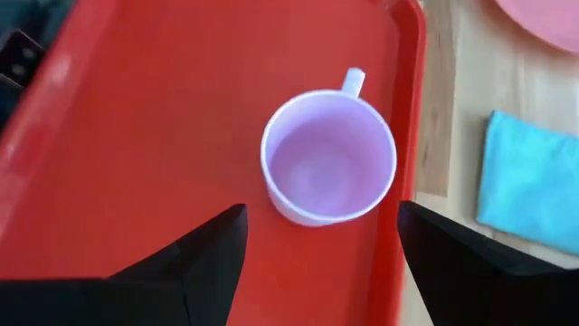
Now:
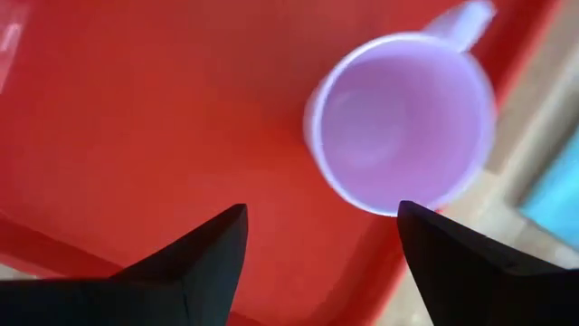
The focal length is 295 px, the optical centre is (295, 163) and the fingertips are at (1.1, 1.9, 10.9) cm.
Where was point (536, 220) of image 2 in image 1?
[494, 225]
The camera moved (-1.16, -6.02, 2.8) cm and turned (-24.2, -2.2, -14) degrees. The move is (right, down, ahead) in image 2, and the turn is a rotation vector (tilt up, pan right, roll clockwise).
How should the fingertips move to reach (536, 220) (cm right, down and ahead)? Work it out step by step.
Match in image 1: (494, 225)
Lens distortion: small
Without the rotation = (494, 225) rotated by (24.2, 2.2, 14) degrees = (498, 148)
Parallax in y = 148 - 220 = -72 px
Pixels from centre = 148 - 163 = -15 px
Depth = (focal length * move down - pixels from centre * move ahead) / parallax = (295 * (-6.02) - (-15) * 2.8) / (-72) = (-1775.9 - (-42)) / (-72) = -1733.9 / (-72) = 24.1 cm
Right of the camera ≈ 20.0 cm
Down from the camera ≈ 4.8 cm
Offset = (right, down, depth) - fingertips = (20.0, 4.8, 24.1) - (1.1, 1.9, 10.9) = (18.9, 2.9, 13.2) cm
Between the fingers? no
